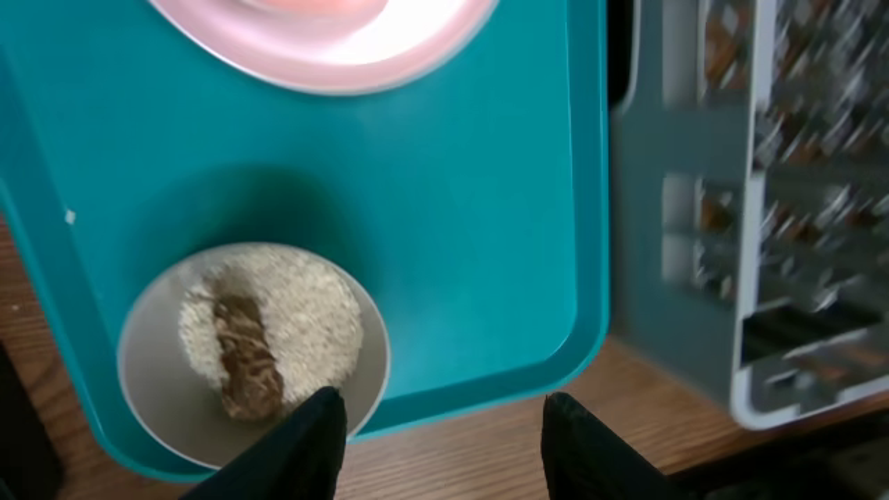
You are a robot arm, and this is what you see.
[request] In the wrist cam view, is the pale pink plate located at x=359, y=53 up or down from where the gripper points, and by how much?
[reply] You need 62 mm up.
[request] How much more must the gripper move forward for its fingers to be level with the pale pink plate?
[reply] Roughly 166 mm ahead of the tips.
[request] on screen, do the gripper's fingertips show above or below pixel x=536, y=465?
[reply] In the photo, the gripper's fingertips are above pixel x=536, y=465.
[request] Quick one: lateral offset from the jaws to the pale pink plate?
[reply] For the pale pink plate: 41 mm left.
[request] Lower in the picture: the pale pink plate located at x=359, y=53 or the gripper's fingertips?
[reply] In the picture, the gripper's fingertips appear lower than the pale pink plate located at x=359, y=53.
